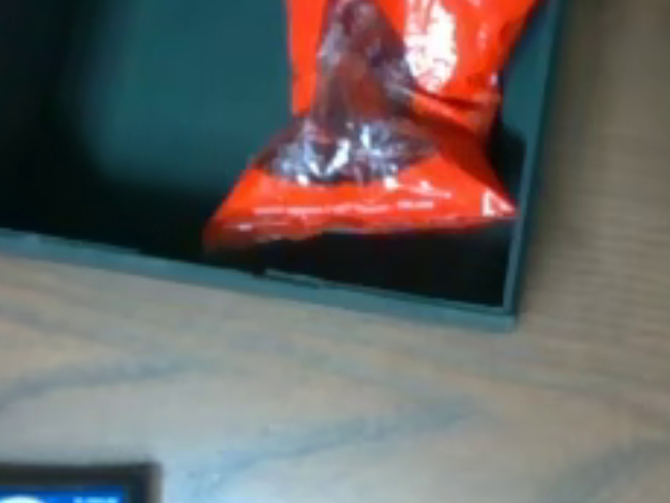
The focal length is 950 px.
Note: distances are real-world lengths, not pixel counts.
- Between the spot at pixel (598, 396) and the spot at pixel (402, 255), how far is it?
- 9.5 centimeters
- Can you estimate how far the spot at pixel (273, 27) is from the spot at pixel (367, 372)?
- 14.6 centimeters
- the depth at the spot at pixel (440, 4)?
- 35.2 centimeters
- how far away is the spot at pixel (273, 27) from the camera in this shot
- 40.3 centimeters
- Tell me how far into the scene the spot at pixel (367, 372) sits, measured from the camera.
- 37.6 centimeters
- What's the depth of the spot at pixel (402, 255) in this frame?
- 37.6 centimeters
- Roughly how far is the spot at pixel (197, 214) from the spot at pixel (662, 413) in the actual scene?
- 19.9 centimeters
